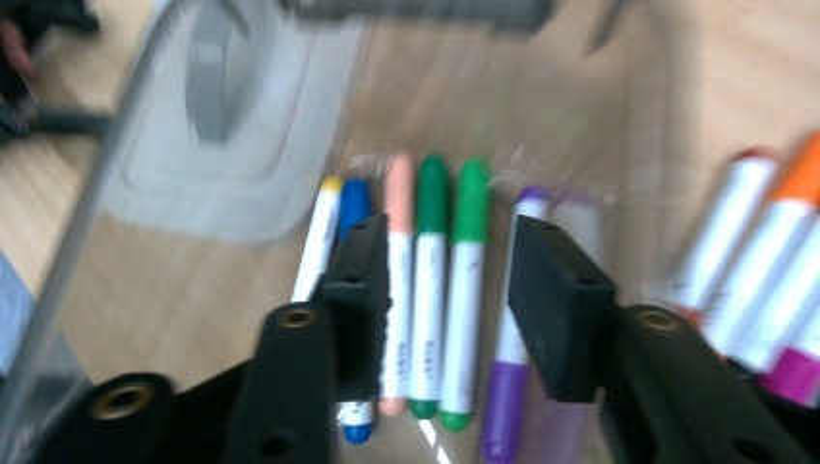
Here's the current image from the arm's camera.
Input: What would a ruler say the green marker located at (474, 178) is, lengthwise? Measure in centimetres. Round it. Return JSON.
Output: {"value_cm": 14}
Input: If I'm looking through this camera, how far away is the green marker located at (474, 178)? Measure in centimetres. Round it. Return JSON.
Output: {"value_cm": 22}
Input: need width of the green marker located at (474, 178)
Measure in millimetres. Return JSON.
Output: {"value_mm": 16}
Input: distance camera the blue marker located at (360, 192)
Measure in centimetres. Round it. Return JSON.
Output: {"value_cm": 24}
